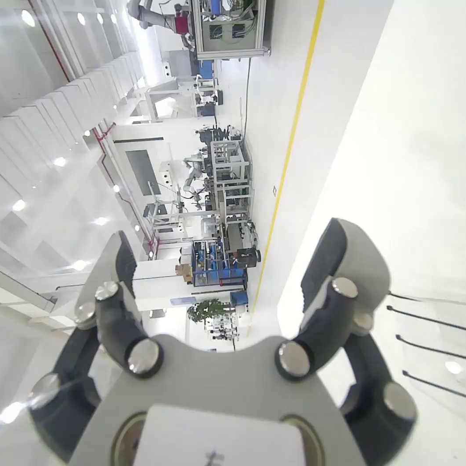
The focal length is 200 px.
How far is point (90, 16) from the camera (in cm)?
429.2
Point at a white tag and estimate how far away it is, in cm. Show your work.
Pixel: (177, 436)
Endpoints: (141, 435), (301, 435)
Span in the image = 301 − 141 = 160 px
Real span ≈ 3.5 cm
Distance = focal length × real span ÷ span in the image = 200 × 3.5 ÷ 160 = 4.4 cm
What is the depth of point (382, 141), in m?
0.26
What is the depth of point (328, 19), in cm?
126.8
